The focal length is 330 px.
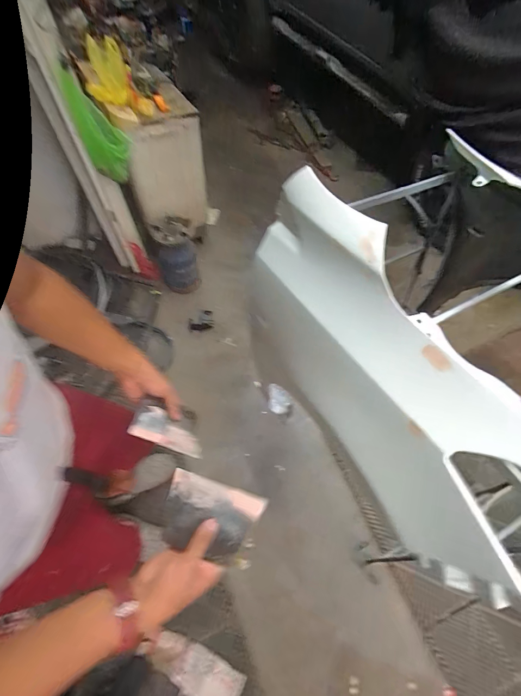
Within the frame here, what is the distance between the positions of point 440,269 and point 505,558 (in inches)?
35.16

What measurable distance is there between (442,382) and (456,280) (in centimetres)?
76.6

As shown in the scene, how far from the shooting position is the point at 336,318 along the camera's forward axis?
0.651 m

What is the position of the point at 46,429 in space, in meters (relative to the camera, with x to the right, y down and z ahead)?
(-0.263, 0.100, 0.408)

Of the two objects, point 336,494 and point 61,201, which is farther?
point 61,201

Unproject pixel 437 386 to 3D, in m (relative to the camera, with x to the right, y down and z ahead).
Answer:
(0.266, 0.058, 0.498)

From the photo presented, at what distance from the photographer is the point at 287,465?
1.384 metres

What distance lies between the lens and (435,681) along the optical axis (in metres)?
1.040

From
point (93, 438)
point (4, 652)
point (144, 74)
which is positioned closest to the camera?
point (4, 652)

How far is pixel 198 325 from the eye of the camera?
68.18 inches

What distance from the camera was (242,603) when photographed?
1146 mm

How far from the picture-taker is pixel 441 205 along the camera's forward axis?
947 millimetres

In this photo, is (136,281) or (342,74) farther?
(342,74)

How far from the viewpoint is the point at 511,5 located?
1.396 metres

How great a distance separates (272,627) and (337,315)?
1102mm

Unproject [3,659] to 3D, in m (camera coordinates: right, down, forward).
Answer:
(-0.254, 0.308, 0.328)

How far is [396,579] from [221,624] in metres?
0.626

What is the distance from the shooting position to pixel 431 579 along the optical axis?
117.3 cm

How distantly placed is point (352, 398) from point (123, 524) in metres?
0.652

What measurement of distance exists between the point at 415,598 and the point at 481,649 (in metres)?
0.218

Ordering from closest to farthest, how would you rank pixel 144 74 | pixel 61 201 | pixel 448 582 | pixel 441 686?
pixel 448 582 → pixel 441 686 → pixel 144 74 → pixel 61 201

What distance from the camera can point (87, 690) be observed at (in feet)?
3.227

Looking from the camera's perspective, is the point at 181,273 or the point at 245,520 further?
the point at 181,273
